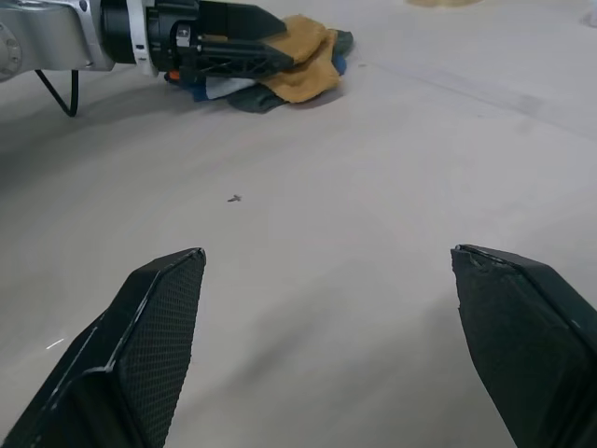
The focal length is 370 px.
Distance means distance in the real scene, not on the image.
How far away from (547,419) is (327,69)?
29.6 centimetres

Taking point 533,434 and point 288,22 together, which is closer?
point 533,434

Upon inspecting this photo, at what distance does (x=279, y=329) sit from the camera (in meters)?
0.159

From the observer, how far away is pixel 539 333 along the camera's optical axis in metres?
0.064

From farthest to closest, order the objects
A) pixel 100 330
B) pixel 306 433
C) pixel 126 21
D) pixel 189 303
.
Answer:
pixel 126 21 → pixel 306 433 → pixel 189 303 → pixel 100 330

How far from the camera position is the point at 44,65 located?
0.276 metres

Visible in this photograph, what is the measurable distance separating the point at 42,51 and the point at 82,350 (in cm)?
29.7

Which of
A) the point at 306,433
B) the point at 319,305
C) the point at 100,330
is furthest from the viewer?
the point at 319,305

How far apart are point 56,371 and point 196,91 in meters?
0.314

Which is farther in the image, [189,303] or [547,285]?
[189,303]

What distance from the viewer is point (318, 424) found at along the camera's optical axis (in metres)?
0.126

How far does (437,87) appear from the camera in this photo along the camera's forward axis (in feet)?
1.005

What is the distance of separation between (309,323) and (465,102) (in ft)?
0.744

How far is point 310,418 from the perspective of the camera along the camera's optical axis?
128mm

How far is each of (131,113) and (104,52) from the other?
0.195 feet

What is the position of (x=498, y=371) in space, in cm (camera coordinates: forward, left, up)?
(7.5, -4.3, -3.1)

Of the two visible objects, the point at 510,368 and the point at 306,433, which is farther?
the point at 306,433

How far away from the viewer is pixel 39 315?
182 mm

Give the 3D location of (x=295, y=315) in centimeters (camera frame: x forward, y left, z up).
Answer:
(16.3, -0.1, -4.0)

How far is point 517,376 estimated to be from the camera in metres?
0.069

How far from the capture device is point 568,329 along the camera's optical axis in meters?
0.060

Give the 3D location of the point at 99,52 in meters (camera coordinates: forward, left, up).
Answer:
(0.283, 0.151, 0.134)
